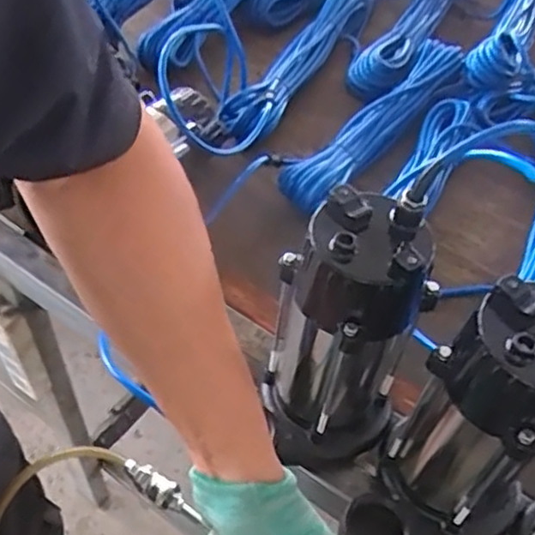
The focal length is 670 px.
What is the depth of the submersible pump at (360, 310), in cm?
52.6
